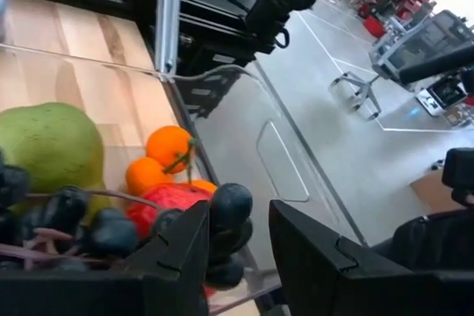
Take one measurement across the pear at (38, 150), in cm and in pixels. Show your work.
True size ≈ 5.0 cm
Opposite edges: (35, 105), (41, 192)
Apparent size = sqrt((41 - 35)^2 + (192 - 105)^2) = 87 px
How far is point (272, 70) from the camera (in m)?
2.63
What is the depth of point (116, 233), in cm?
12.6
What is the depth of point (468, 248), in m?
0.55
